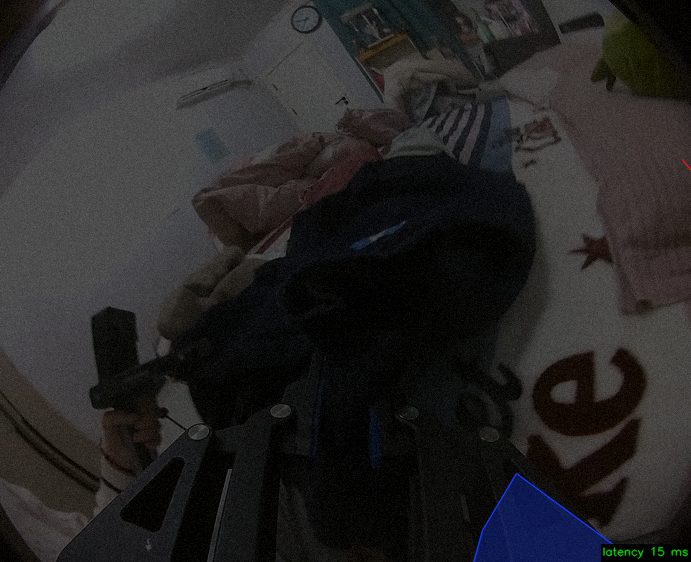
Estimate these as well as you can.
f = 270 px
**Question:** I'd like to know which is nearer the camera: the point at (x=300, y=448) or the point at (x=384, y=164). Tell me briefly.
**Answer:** The point at (x=300, y=448) is closer to the camera.

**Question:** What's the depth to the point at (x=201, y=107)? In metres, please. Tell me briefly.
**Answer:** 2.199 m from the camera.

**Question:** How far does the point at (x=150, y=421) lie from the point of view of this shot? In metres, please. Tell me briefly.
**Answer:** About 0.231 m from the camera.

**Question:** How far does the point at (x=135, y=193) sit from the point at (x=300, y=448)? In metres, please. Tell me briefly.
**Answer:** I'd say 2.752 m.

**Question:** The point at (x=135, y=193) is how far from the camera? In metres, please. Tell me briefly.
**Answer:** I'd estimate 1.799 m.

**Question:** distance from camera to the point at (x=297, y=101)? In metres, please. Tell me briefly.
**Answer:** I'd estimate 2.890 m.

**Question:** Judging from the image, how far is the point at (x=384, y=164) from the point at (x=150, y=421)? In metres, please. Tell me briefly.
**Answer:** Close to 0.512 m.

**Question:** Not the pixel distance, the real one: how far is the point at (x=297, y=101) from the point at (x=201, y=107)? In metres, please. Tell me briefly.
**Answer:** 1.308 m or so.

